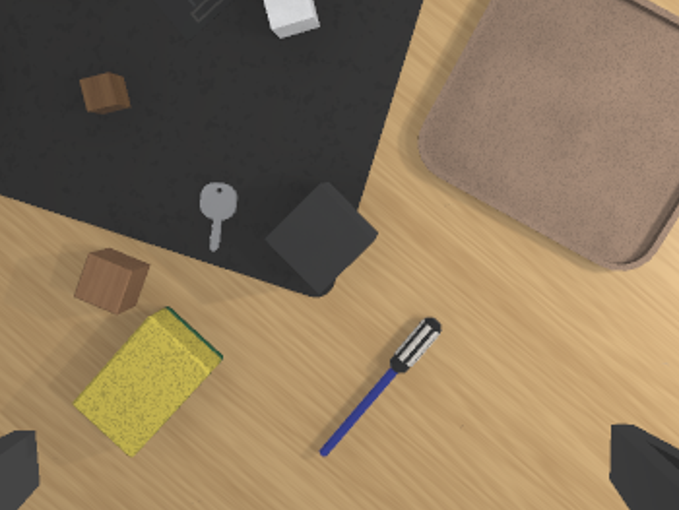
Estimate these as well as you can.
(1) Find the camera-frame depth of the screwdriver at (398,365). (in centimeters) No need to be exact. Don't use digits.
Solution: Forty-five centimetres.
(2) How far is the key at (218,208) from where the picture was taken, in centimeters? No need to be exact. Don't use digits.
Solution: Forty-five centimetres.
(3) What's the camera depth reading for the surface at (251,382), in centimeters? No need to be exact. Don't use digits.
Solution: Forty-eight centimetres.
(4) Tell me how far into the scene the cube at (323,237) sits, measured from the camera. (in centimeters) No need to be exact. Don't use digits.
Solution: Forty centimetres.
